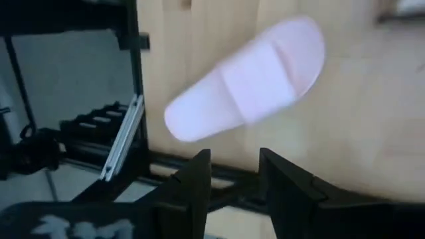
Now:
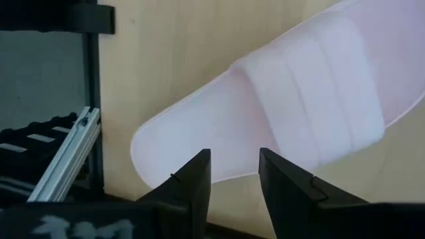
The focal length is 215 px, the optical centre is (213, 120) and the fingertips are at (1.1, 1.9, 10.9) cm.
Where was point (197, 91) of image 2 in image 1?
[198, 83]
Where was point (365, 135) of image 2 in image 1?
[283, 101]
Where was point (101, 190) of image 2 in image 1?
[147, 149]
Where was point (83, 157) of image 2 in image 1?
[136, 126]
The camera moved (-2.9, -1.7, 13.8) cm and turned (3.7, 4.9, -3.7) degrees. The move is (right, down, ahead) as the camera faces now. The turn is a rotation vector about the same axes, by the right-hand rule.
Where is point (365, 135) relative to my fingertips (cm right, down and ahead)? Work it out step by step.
In image 1: (283, 101)
Lens distortion: small
Without the rotation = (283, 101) rotated by (-3.7, -4.9, 3.7) degrees = (264, 119)
Parallax in x = 264 - 365 = -101 px
Pixels from centre = 264 - 213 = 51 px
Depth = (focal length * move right - pixels from centre * move ahead) / parallax = (215 * (-2.9) - 51 * 13.8) / (-101) = (-623.5 - 703.8) / (-101) = -1327.3 / (-101) = 13.1 cm
Right of the camera: about 9.4 cm
Down from the camera: about 0.9 cm
From the fingertips = (right, down, depth) - fingertips = (9.4, 0.9, 13.1) - (1.1, 1.9, 10.9) = (8.3, -1.0, 2.2) cm
If I closed now, would that point be between the fingertips? no
